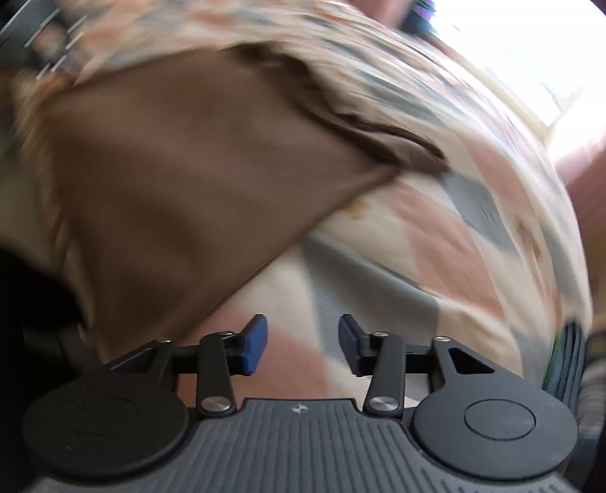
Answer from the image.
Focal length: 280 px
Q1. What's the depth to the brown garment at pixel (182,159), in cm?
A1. 21.4 centimetres

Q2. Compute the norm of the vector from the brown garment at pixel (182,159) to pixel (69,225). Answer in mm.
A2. 111 millimetres

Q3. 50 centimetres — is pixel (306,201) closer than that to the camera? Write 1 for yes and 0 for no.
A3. 1

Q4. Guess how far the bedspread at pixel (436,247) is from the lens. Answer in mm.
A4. 282 millimetres

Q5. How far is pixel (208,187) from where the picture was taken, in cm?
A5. 21.0 centimetres

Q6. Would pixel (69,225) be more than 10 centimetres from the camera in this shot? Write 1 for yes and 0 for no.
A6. 1

